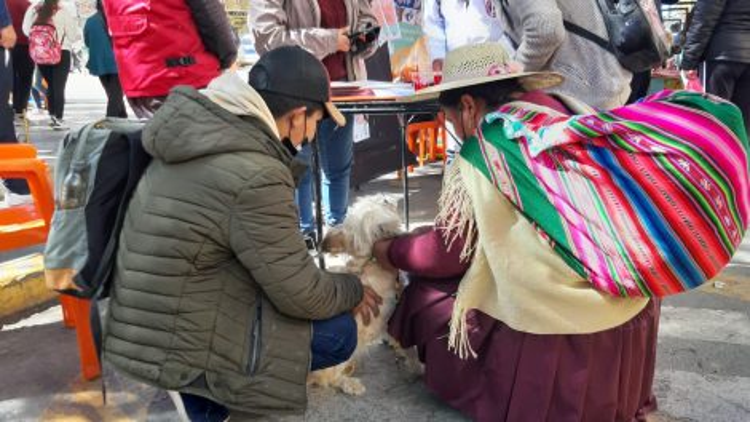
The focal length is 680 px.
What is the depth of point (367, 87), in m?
3.136
